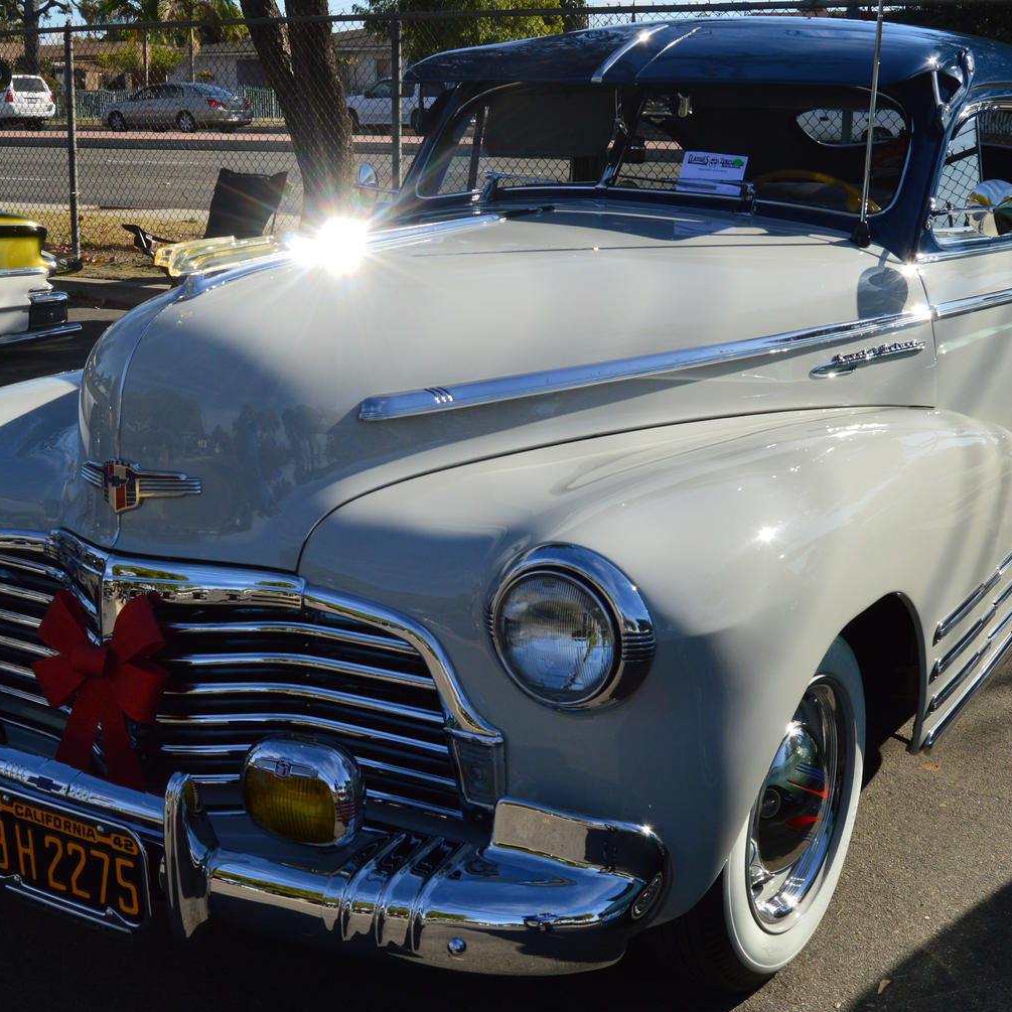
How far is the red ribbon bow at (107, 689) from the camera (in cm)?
229.3
